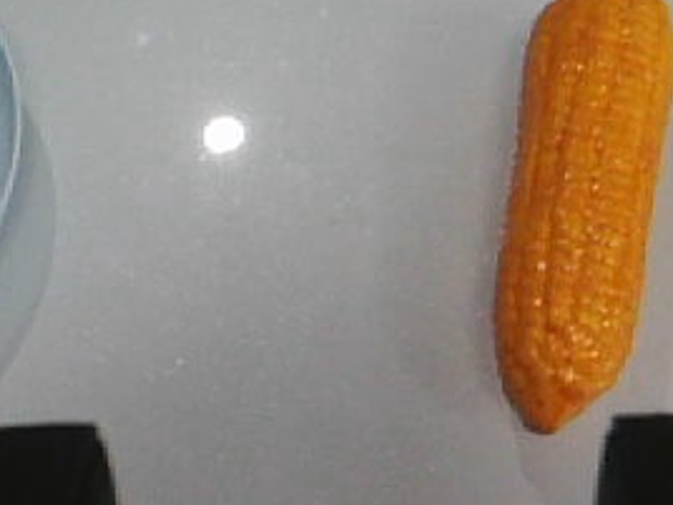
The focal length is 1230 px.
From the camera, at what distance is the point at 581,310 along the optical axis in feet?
1.067

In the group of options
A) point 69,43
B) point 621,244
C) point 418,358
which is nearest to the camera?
point 621,244

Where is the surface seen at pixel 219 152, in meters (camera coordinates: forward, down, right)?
(0.392, -0.032, -0.037)

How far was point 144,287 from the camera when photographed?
0.373m

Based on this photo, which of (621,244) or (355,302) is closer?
(621,244)

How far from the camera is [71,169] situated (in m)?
0.392

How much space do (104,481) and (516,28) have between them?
1.050 feet

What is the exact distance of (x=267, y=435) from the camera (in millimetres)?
351

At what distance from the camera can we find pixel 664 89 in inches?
13.86

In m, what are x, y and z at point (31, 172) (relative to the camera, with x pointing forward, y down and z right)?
(0.393, -0.026, -0.097)

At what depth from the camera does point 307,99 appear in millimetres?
399

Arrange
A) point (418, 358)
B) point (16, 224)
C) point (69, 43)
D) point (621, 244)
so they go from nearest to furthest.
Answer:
point (621, 244) < point (418, 358) < point (16, 224) < point (69, 43)

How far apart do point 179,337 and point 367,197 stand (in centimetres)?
7.2

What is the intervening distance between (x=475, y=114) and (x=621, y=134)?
0.063 meters

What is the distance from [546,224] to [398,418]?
0.069 metres

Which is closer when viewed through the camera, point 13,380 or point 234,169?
point 13,380

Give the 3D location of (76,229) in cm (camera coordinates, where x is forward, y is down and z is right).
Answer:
(38.2, -0.7, -8.0)

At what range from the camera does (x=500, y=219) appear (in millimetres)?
376

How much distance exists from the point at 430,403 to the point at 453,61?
0.381ft

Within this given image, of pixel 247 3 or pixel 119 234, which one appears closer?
pixel 119 234

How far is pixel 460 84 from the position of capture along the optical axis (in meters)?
0.398

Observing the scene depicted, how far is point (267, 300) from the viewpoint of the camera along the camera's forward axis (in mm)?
369

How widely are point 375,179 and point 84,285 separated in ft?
0.311
